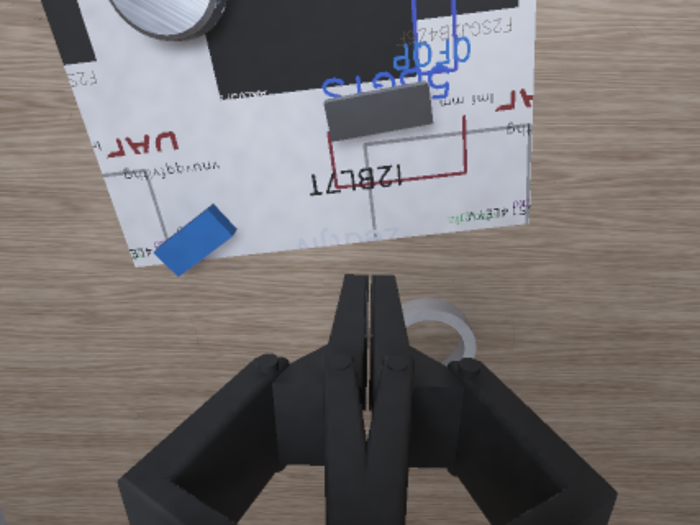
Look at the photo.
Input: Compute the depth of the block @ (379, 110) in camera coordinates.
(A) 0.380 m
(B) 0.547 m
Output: A
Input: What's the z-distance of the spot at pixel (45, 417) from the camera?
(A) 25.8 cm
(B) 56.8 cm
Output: B
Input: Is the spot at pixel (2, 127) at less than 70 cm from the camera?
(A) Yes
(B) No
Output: A
